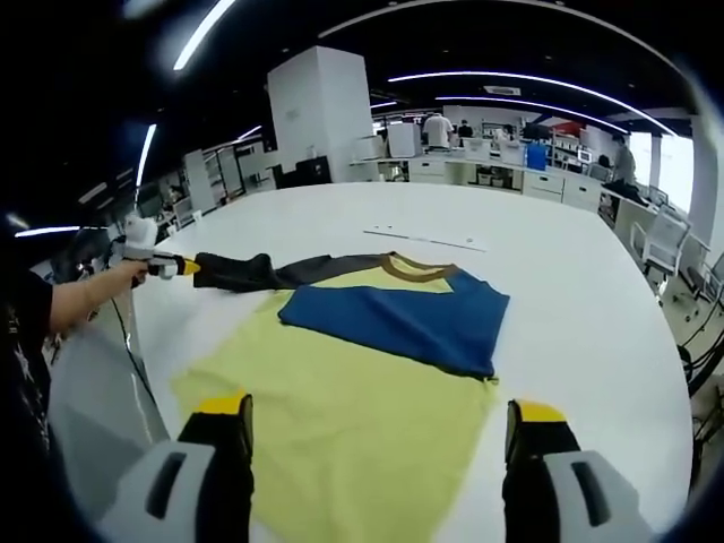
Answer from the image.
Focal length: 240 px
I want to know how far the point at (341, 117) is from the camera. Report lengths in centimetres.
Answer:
roughly 240.6 cm
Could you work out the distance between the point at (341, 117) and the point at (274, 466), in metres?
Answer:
roughly 3.274 m
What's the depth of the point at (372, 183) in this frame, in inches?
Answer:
roughly 44.6 in
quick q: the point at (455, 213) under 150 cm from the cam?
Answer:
yes
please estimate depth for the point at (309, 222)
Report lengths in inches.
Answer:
roughly 28.3 in
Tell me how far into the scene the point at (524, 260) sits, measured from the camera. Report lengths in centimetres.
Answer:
roughly 39.7 cm
